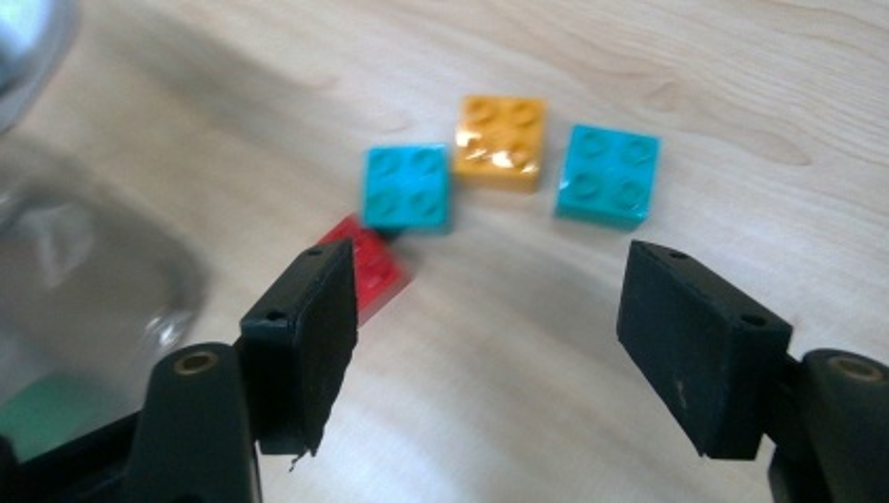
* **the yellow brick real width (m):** 0.032
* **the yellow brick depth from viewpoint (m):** 0.170
